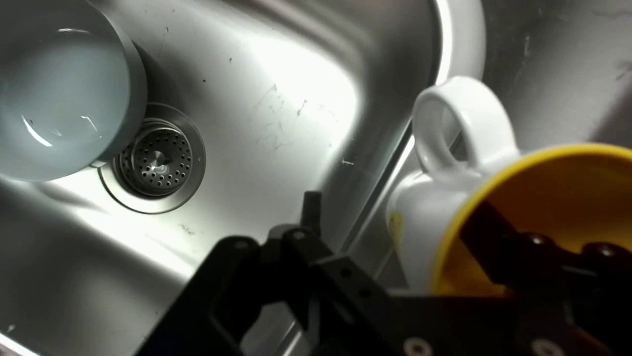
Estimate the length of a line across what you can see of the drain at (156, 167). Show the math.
True span ≈ 11.7 cm
Opposite edges: (126, 206), (192, 122)
Span in pixels = sqrt((192 - 126)^2 + (206 - 122)^2) = 107 px
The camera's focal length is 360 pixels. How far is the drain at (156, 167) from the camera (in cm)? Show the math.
Distance from the camera = focal length * true span / span in pixels = 360 * 11.7 / 107 = 39.4 cm
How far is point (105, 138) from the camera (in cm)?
38.4
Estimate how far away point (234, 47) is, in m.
0.379
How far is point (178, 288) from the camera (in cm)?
38.5
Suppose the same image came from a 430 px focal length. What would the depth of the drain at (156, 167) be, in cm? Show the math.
Distance from the camera = focal length * true span / span in pixels = 430 * 11.7 / 107 = 47.0 cm
